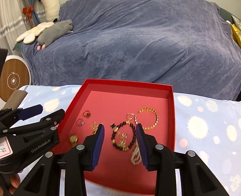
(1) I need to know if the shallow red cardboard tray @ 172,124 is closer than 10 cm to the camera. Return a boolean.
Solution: false
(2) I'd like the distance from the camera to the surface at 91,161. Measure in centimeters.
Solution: 6.6 cm
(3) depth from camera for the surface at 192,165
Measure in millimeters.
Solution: 52 mm
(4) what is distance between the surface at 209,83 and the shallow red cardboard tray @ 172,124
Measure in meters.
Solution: 0.682 m
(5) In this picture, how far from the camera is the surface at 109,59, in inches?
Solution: 27.5 in
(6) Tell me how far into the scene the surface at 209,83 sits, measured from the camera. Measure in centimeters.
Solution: 58.7 cm
